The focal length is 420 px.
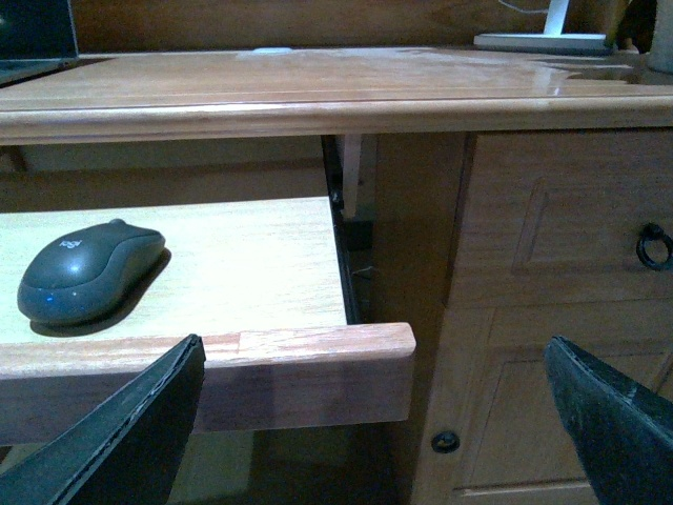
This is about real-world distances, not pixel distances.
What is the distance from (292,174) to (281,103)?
81 millimetres

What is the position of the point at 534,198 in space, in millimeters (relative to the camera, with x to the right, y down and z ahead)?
(183, -55, 384)

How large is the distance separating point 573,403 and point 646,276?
0.448m

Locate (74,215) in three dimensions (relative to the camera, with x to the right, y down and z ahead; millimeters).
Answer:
(-212, -34, 336)

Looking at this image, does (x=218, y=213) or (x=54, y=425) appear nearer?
(x=54, y=425)

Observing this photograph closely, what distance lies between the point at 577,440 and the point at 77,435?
97mm

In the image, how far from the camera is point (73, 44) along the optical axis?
0.587 m

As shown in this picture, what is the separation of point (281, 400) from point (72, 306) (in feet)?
0.385

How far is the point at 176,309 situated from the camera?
231 millimetres

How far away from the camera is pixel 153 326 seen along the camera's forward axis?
0.219 metres

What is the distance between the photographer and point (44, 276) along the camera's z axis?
0.211 metres

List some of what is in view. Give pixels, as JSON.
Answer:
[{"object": "ring handle", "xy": [654, 245]}]

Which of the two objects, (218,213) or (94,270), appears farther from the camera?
(218,213)

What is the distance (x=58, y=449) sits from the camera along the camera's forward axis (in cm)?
6.5

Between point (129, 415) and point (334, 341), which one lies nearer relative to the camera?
point (129, 415)

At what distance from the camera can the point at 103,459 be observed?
0.210 feet

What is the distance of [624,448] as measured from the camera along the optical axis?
77 millimetres

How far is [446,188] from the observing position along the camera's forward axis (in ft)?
1.418
